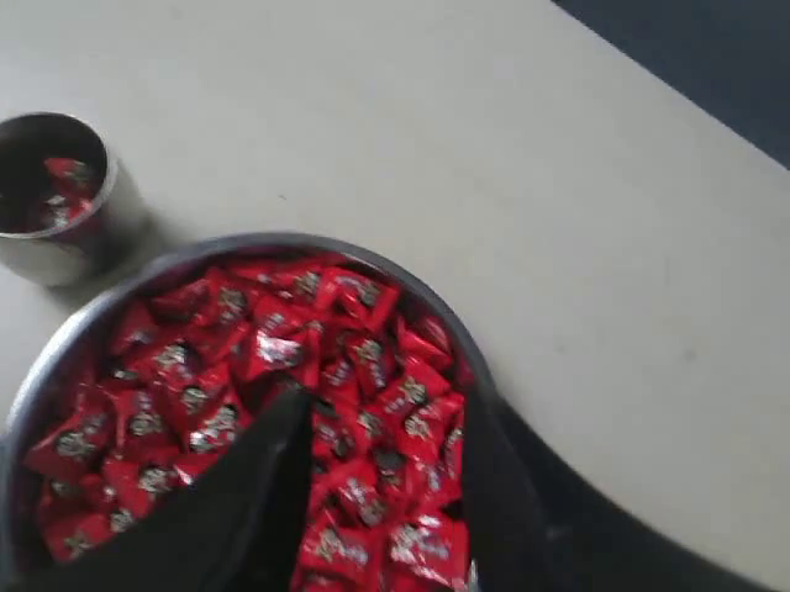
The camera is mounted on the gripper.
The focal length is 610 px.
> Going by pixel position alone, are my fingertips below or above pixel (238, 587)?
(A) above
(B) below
A
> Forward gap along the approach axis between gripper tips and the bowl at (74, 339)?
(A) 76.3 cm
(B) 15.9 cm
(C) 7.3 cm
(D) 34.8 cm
B
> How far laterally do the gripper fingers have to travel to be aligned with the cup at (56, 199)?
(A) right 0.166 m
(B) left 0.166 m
B
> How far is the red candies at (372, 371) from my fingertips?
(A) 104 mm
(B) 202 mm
B
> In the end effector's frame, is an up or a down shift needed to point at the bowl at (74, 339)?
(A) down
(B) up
A
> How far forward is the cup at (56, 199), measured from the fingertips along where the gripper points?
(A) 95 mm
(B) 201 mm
B
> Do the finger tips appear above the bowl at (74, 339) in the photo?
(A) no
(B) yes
A
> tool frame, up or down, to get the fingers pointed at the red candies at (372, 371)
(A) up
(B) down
B
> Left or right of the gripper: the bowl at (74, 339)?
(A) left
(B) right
A
